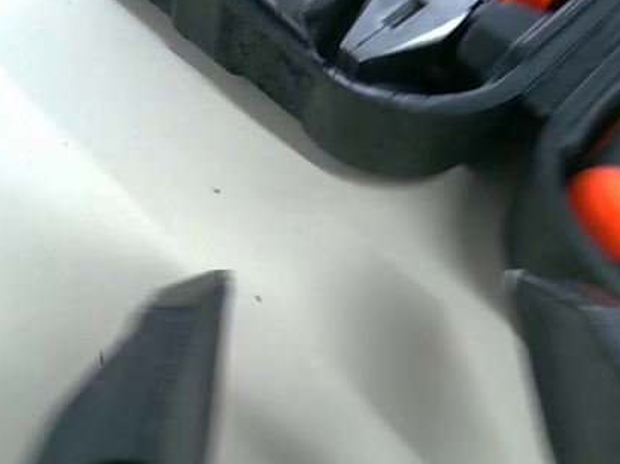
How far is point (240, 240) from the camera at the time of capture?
129 mm

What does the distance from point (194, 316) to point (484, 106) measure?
7.6cm

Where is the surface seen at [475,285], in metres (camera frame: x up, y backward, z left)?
(-0.012, -0.131, -0.036)

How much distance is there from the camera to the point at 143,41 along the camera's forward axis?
0.517 feet

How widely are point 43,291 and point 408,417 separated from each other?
0.243ft

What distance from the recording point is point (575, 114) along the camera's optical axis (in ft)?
0.427

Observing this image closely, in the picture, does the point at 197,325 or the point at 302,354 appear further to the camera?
the point at 302,354

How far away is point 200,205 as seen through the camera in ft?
0.434

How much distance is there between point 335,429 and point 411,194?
60 millimetres

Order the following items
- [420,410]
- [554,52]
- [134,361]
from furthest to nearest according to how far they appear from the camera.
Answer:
[554,52]
[420,410]
[134,361]

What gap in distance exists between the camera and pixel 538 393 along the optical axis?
97mm

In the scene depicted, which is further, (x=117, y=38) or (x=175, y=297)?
(x=117, y=38)

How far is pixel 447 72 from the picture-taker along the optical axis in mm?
145

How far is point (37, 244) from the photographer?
121 mm

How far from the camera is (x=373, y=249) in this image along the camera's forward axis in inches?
5.22

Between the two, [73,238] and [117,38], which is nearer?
[73,238]

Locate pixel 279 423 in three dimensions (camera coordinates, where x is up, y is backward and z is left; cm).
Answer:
(-3.5, -10.7, 0.5)

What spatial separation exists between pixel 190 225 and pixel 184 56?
5.2 centimetres

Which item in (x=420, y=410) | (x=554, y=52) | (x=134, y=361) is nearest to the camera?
(x=134, y=361)

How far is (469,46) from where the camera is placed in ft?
0.458

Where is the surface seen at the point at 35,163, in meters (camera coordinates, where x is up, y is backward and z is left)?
(0.015, -0.132, 0.060)

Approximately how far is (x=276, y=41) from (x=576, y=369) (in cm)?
8.8

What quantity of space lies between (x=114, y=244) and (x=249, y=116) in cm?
4.7
